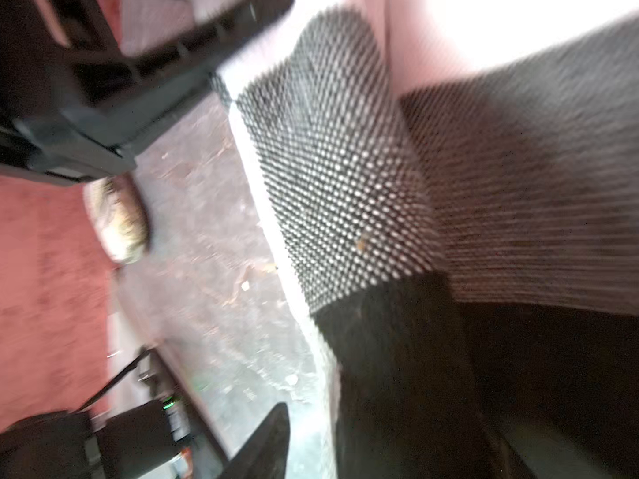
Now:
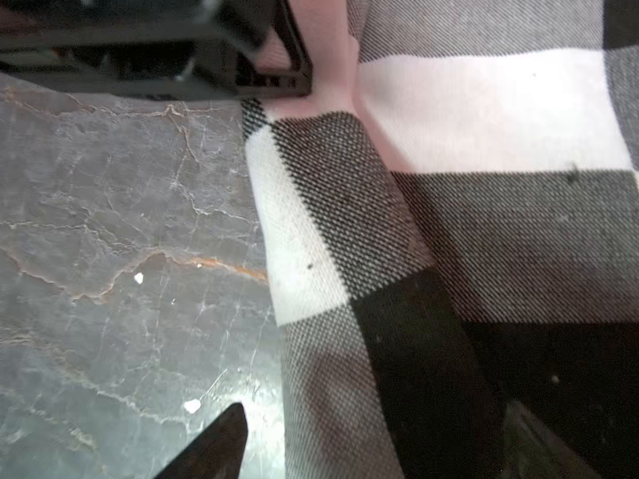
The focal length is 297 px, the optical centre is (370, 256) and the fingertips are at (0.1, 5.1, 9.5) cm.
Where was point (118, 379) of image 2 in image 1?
[254, 358]
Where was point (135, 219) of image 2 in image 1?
[232, 243]
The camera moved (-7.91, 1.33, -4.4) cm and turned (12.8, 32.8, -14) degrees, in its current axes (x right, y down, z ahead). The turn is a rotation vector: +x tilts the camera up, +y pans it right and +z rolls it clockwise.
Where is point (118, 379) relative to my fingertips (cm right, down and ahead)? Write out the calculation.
Same point in image 1: (254, 358)
Lens distortion: small
With the camera's turn undone = (254, 358) rotated by (-12.8, -32.8, 14) degrees = (-156, 455)
Parallax in x = -156 - 118 = -274 px
Pixels from centre = -156 - 370 = -526 px
Depth = (focal length * move right - pixels from centre * move ahead) / parallax = (297 * (-7.91) - (-526) * (-4.4)) / (-274) = (-2349.27 - 2314.4) / (-274) = -4663.67 / (-274) = 17.0 cm
Right of the camera ~ -14.4 cm
Down from the camera ~ 6.6 cm
From the fingertips = (right, down, depth) - fingertips = (-14.4, 6.6, 17.0) - (0.1, 5.1, 9.5) = (-14.5, 1.5, 7.5) cm
Between the fingers? no
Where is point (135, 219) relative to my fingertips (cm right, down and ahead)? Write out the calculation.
Same point in image 1: (232, 243)
Lens distortion: small
With the camera's turn undone = (232, 243) rotated by (-12.8, -32.8, 14) degrees = (-93, 238)
Parallax in x = -93 - 135 = -228 px
Pixels from centre = -93 - 370 = -463 px
Depth = (focal length * move right - pixels from centre * move ahead) / parallax = (297 * (-7.91) - (-463) * (-4.4)) / (-228) = (-2349.27 - 2037.2) / (-228) = -4386.47 / (-228) = 19.2 cm
Right of the camera ~ -15.2 cm
Down from the camera ~ -2.2 cm
From the fingertips = (right, down, depth) - fingertips = (-15.2, -2.2, 19.2) - (0.1, 5.1, 9.5) = (-15.3, -7.3, 9.7) cm
Between the fingers? no
